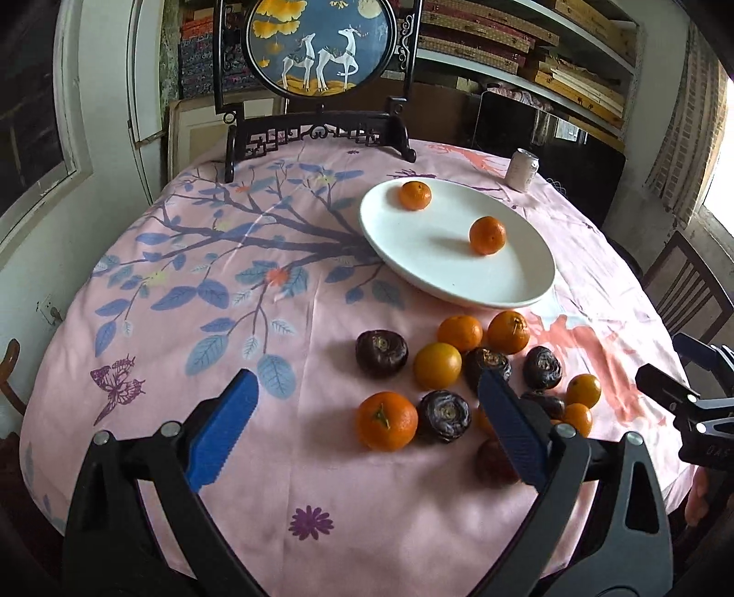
Q1. Between the spot at pixel (175, 185) and the spot at pixel (244, 341), which is further from where the shot was taken? Reply in plain English.
A1. The spot at pixel (175, 185) lies farther out.

Q2. Has the spot at pixel (230, 193) got more than 22 centimeters of space between it and the camera? (Y/N)
A2. Y.

Q3. What's the camera's distance to the spot at pixel (475, 451) (centimetres)? Reply in plain English.
A3. I'd say 17.0 centimeters.

Q4. How far away does the spot at pixel (406, 59) sit from the point where this was shot (centimetres)? Reply in plain English.
A4. Maybe 44.0 centimeters.

Q5. Which is the more faraway one, the spot at pixel (582, 240) or the spot at pixel (180, 219)? Reply in plain English.
A5. The spot at pixel (582, 240), it's more distant.

Q6. how far is the spot at pixel (230, 193) from the spot at pixel (180, 219) in real life
(Unit: centimetres) Reply in plain English.
A6. That's roughly 9.5 centimeters.

